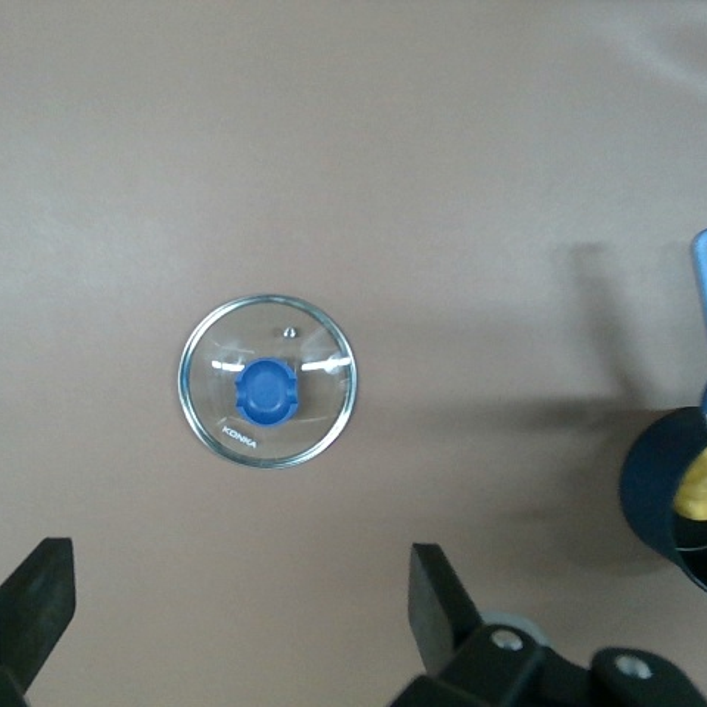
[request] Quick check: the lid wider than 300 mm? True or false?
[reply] false
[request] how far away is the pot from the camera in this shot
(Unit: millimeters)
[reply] about 531 mm
